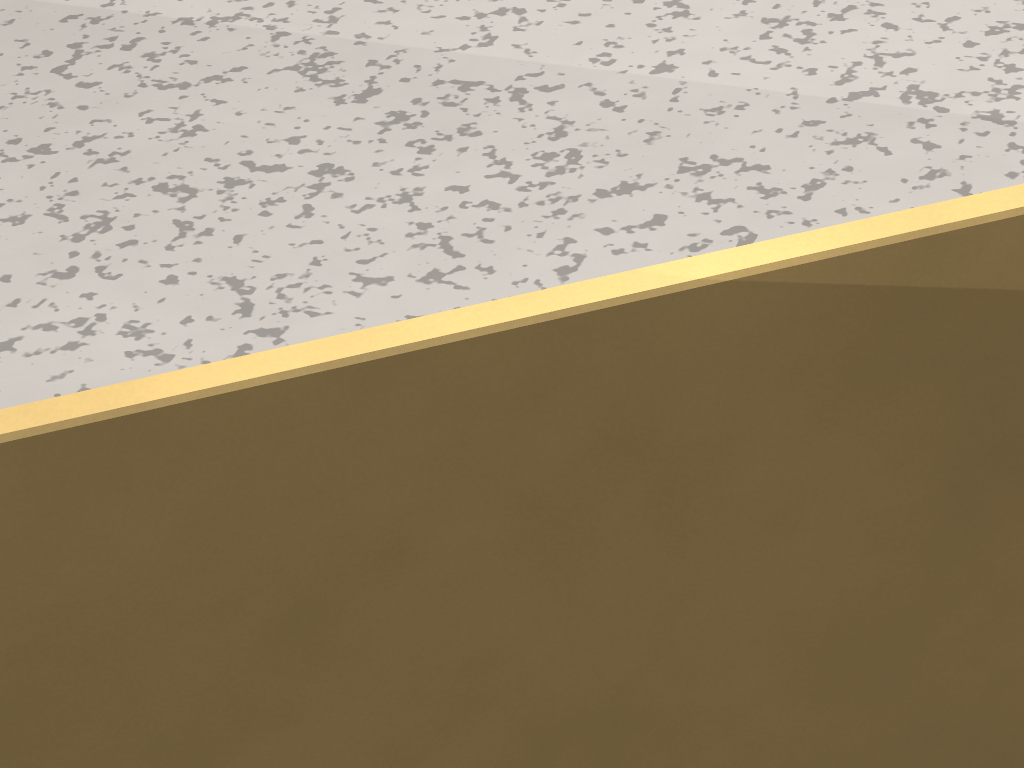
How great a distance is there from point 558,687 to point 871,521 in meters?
0.07

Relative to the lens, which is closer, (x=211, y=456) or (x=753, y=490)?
(x=211, y=456)

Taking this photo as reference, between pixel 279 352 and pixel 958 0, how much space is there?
0.69 metres

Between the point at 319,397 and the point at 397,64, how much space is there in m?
0.64

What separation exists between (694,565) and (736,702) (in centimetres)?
4.5

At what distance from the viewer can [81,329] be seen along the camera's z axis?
0.92 metres

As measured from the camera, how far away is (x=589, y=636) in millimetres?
532

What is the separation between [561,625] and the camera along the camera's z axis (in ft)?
1.73

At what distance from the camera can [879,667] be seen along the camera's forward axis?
568mm

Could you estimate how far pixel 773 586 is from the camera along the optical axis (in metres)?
0.54

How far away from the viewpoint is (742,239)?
93.7 centimetres

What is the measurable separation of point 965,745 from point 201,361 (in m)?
0.36

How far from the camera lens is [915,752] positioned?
1.943 ft

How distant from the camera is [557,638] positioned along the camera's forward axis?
20.83 inches

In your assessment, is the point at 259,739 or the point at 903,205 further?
the point at 903,205

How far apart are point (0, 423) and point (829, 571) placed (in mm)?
175

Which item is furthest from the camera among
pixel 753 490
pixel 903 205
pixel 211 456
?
pixel 903 205

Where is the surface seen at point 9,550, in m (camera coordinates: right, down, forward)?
(-0.085, 0.028, 0.467)

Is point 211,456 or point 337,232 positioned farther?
point 337,232

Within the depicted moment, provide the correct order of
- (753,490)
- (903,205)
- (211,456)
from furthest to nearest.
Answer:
(903,205) → (753,490) → (211,456)

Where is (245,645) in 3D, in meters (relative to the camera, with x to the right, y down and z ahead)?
(-0.049, 0.048, 0.502)

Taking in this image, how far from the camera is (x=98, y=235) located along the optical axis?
976 mm

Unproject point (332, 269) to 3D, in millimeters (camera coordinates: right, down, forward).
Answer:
(-61, -39, 940)
